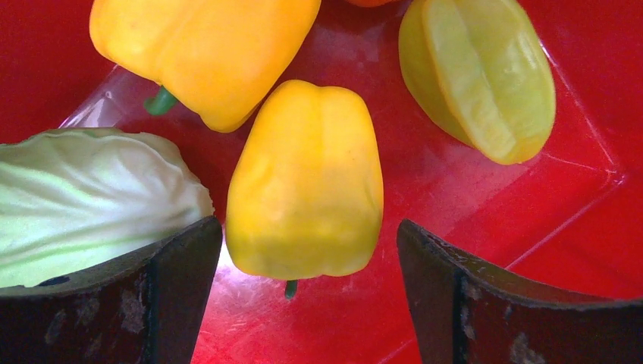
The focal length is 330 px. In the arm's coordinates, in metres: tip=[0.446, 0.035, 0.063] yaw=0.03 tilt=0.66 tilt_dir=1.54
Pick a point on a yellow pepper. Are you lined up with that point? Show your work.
Yellow pepper: pixel (306, 191)
Going straight down, the gripper lands at: (307, 222)
Offset right in the image ≈ 0.000 m
Offset up in the image ≈ 0.020 m
Image right, in the arm's axes = (cos(yaw), sin(yaw)) = (cos(0.03), sin(0.03)) = (1.000, 0.030)
Image up, in the arm's axes = (-sin(yaw), cos(yaw)) = (-0.030, 1.000)
Move = offset right · image right + offset up · image up = 0.000 · (1.000, 0.030) + 0.020 · (-0.030, 1.000) = (-0.001, 0.020) m
Goal = tip + move = (0.446, 0.035) + (-0.001, 0.020) = (0.445, 0.055) m
Length of the move = √((-0.001)² + 0.020²) = 0.02002 m
Lined up (within 0.02 m)? 0.02002 ≥ 0.02, so no
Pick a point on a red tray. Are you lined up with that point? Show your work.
Red tray: pixel (543, 215)
Going straight down, the gripper lands at: (307, 222)
Offset right in the image ≈ 0.152 m
Offset up in the image ≈ -0.014 m (measured in the arm's xy plane; from this camera angle, the point appears above the landing spot)
Image right, in the arm's axes = (cos(yaw), sin(yaw)) = (cos(0.03), sin(0.03)) = (1.000, 0.030)
Image up, in the arm's axes = (-sin(yaw), cos(yaw)) = (-0.030, 1.000)
Move = offset right · image right + offset up · image up = 0.152 · (1.000, 0.030) + (-0.014) · (-0.030, 1.000) = (0.152, -0.009) m
Goal = tip + move = (0.446, 0.035) + (0.152, -0.009) = (0.598, 0.026) m
Length of the move = √(0.152² + (-0.009)²) = 0.152 m
Lined up (within 0.02 m)? 0.152 ≥ 0.02, so no
